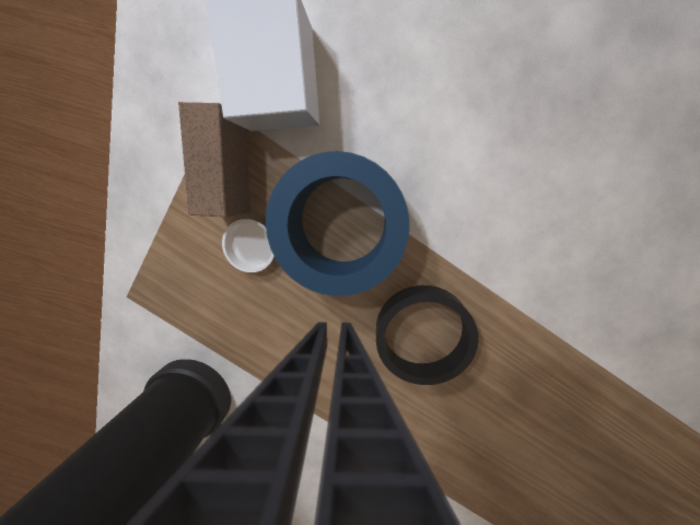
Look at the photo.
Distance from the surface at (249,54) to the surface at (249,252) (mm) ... 158 millimeters
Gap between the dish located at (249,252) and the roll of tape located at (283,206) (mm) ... 9 millimeters
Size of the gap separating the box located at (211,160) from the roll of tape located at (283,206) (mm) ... 32 millimeters
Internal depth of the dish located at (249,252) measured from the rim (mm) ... 9 millimeters
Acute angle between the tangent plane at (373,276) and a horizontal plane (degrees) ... 0 degrees
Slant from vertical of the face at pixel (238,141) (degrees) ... 0 degrees
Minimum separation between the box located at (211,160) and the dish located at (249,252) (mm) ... 5 millimeters
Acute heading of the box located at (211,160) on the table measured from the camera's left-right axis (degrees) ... 87 degrees
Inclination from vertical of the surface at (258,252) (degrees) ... 90 degrees
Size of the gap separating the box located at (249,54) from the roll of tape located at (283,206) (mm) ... 29 millimeters
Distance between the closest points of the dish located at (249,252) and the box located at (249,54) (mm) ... 75 millimeters
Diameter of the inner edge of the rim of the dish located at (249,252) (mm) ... 45 millimeters
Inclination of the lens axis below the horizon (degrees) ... 75 degrees
